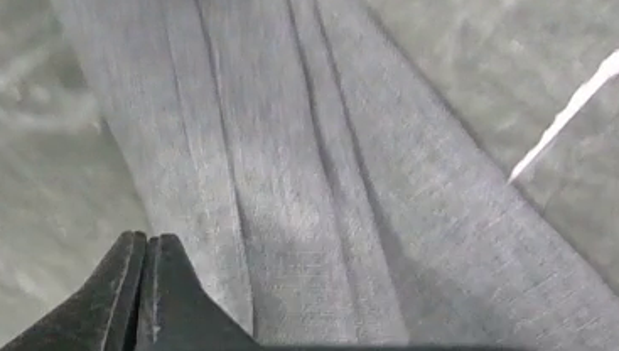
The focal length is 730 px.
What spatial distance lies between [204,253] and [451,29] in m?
0.11

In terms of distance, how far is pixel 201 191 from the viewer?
0.22 m

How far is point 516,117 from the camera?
0.778ft

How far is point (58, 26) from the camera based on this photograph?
0.797ft

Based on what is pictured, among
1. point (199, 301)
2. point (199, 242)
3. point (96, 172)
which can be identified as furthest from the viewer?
point (96, 172)

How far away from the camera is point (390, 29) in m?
0.24

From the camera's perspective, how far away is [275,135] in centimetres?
22.4

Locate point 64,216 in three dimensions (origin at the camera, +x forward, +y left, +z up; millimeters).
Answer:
(226, 78, -13)

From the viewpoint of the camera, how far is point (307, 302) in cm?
20.5

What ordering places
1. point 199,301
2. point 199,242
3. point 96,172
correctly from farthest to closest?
point 96,172, point 199,242, point 199,301

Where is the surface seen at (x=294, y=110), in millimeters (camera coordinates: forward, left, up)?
(228, 5, 20)

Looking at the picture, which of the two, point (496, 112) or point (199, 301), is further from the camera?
point (496, 112)

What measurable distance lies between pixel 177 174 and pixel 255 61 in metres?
0.04

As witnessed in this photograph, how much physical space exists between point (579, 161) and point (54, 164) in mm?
162

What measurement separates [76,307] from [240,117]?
0.13m

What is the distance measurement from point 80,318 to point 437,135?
0.508ft

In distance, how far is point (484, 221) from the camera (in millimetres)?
222

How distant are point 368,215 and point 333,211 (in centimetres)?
1.1

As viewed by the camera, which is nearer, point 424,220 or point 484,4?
point 424,220

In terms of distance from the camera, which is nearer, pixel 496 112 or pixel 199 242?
pixel 199 242

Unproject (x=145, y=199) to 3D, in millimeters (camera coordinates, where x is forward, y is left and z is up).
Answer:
(225, 51, -8)

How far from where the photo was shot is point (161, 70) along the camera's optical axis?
0.761ft

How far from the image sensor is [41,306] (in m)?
0.22
